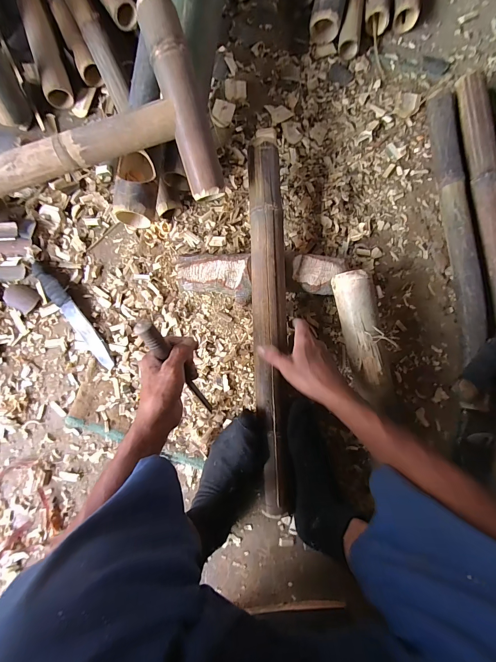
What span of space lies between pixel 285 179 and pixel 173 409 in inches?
20.15

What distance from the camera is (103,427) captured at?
1.806 ft

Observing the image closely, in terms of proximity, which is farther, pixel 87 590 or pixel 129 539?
pixel 129 539

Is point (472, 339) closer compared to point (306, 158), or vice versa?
point (472, 339)

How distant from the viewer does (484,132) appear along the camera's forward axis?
0.59 meters

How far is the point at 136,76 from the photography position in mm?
497

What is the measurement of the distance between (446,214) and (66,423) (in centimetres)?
85.0

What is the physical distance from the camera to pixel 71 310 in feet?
1.90

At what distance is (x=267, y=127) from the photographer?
2.106 ft

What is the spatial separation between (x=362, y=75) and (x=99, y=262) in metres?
0.71

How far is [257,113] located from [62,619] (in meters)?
0.80

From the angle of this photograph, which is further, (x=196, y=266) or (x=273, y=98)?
(x=273, y=98)

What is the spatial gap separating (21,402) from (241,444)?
0.42 metres

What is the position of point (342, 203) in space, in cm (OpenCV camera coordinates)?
(19.1, -25.7, 59.9)

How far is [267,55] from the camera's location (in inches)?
26.35

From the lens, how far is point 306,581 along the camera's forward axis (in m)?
0.53

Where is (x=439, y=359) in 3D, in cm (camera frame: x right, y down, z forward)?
(38.0, 5.6, 58.7)

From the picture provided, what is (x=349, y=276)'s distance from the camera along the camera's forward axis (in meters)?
0.49

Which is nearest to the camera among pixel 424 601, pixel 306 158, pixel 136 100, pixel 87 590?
pixel 87 590

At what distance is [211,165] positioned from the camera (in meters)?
0.46

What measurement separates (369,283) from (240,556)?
52.9 cm

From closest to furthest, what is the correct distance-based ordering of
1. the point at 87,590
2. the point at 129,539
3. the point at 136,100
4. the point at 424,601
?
1. the point at 87,590
2. the point at 129,539
3. the point at 424,601
4. the point at 136,100

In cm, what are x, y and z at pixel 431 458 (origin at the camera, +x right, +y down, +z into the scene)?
(20.9, 14.4, 33.7)
